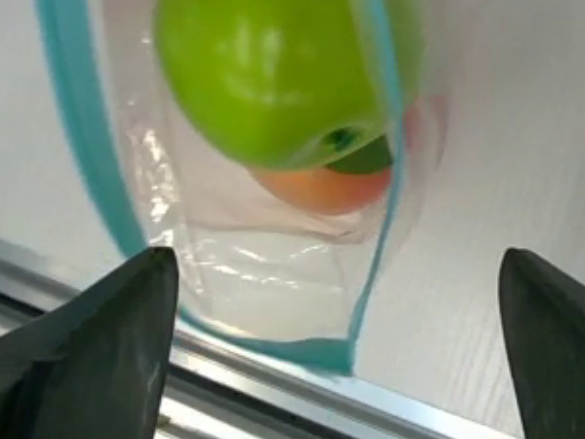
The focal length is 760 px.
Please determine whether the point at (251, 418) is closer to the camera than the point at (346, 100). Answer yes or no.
No.
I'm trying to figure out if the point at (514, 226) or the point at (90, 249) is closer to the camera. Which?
The point at (514, 226).
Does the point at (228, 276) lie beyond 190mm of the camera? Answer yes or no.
Yes.
